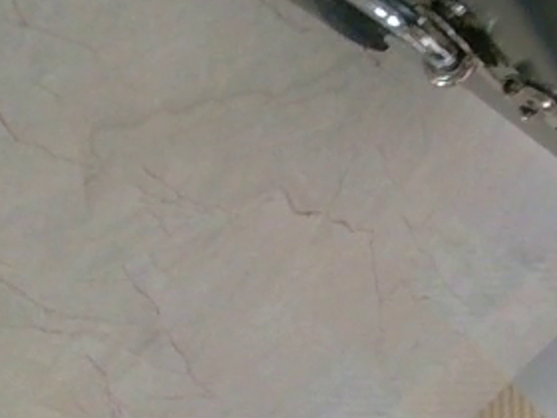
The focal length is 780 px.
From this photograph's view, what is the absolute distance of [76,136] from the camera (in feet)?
0.55

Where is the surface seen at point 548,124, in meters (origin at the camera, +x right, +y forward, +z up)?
(0.043, 0.125, 0.013)

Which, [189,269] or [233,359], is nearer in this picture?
[189,269]

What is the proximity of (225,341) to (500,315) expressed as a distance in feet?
0.85

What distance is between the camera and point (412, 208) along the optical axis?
29.7 centimetres

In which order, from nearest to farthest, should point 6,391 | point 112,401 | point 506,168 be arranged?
point 6,391 → point 112,401 → point 506,168

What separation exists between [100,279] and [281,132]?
0.203ft

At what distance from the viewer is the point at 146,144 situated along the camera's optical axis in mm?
182

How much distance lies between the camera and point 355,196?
263mm

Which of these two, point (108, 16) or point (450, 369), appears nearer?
point (108, 16)

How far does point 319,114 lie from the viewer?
219mm

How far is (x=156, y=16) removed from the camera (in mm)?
161

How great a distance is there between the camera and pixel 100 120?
16.8cm

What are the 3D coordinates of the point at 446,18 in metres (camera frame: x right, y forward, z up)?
(0.026, 0.122, 0.029)

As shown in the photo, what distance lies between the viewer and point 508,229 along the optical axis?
15.06 inches

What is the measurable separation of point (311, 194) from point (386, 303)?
0.378 ft

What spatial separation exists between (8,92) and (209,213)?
7.8 cm

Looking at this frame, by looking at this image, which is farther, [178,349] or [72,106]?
[178,349]

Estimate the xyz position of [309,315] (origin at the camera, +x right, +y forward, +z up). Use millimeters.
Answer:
(12, 300, -41)

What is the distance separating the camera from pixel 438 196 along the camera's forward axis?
30.6 cm

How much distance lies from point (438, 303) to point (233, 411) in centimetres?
12.9

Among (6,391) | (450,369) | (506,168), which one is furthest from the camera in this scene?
(450,369)
